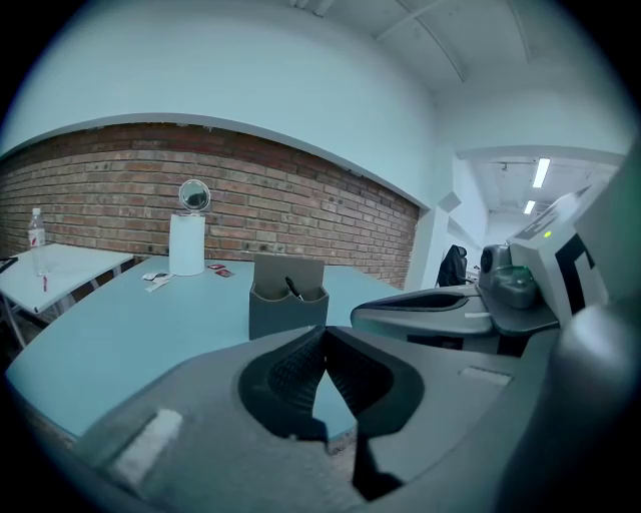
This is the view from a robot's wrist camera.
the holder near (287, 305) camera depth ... 27.3 centimetres
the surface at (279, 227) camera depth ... 79.5 centimetres
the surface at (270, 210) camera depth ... 75.3 centimetres
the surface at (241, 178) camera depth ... 64.9 centimetres
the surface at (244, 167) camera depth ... 64.3 centimetres
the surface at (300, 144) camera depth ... 65.9 centimetres
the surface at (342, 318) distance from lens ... 39.4 centimetres
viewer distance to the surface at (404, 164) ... 99.1 centimetres
